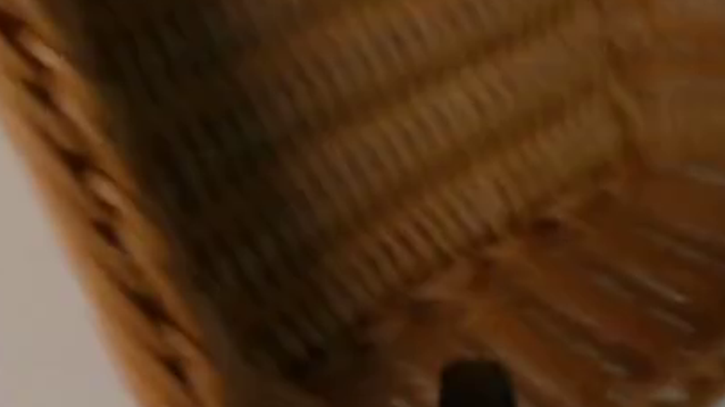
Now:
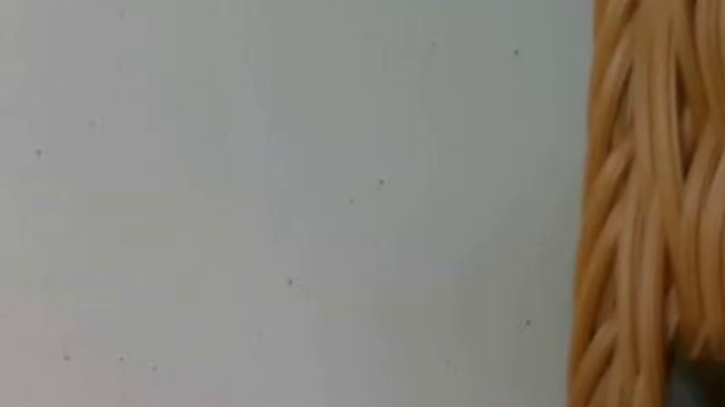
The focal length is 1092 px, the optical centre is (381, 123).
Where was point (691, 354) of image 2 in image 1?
moved
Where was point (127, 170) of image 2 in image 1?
out of view
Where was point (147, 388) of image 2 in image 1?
out of view
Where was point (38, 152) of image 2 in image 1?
out of view
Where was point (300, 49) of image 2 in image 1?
out of view
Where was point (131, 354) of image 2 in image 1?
out of view
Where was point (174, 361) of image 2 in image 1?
out of view
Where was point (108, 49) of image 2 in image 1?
out of view
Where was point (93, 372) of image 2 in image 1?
out of view
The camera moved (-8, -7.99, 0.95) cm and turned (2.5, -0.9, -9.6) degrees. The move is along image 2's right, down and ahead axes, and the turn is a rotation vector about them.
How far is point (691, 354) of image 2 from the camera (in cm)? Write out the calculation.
Same point in image 1: it moved, so can't triangulate
Depth by eye ~ 12.6 cm
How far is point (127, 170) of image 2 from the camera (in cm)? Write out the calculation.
Same point in image 1: out of view, so can't triangulate
Depth by eye ~ 19.9 cm
